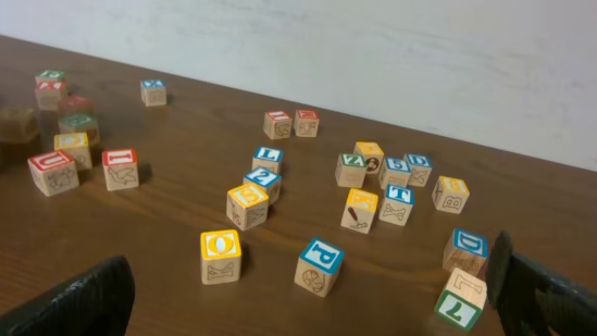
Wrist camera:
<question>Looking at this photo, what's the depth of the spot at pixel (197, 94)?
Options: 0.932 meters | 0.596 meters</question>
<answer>0.596 meters</answer>
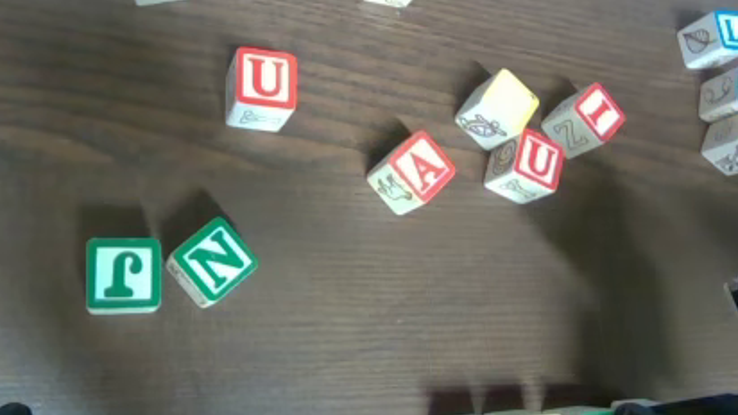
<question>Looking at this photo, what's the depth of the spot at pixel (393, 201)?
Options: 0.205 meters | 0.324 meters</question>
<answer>0.324 meters</answer>
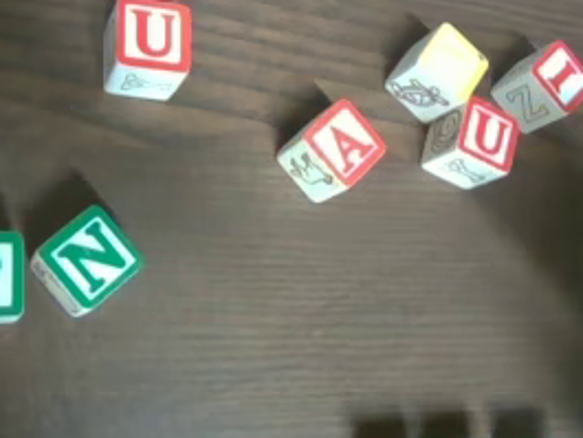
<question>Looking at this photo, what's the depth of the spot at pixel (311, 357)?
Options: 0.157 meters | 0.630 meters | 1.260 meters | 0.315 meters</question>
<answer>0.315 meters</answer>
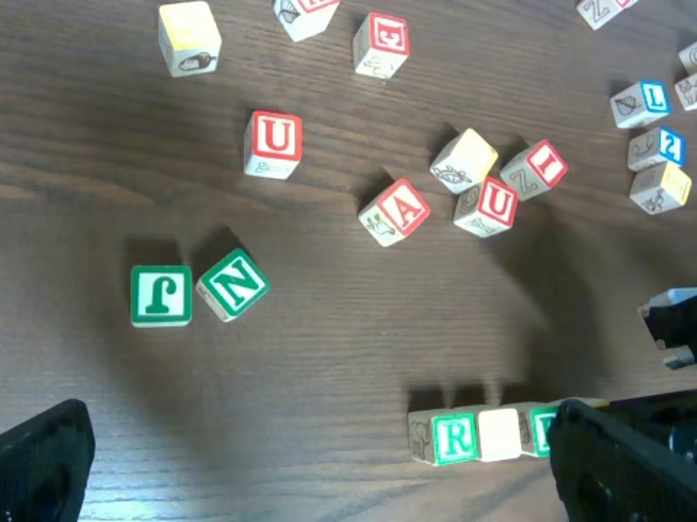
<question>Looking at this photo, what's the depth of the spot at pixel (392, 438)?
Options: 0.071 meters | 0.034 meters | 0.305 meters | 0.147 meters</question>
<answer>0.305 meters</answer>
